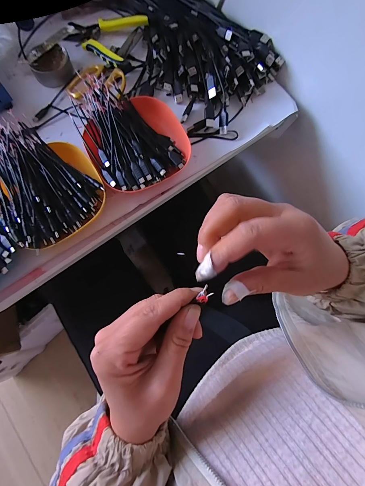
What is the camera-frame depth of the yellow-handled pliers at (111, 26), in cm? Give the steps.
Edges: (69, 34), (145, 26)
Actual size across the view ≈ 13.0 cm
Size in pixels = sqrt((145 - 69)^2 + (34 - 26)^2) = 76 px
Focal length ≈ 260 px
Distance = focal length * actual size / size in pixels = 260 * 13.0 / 76 = 44.5 cm
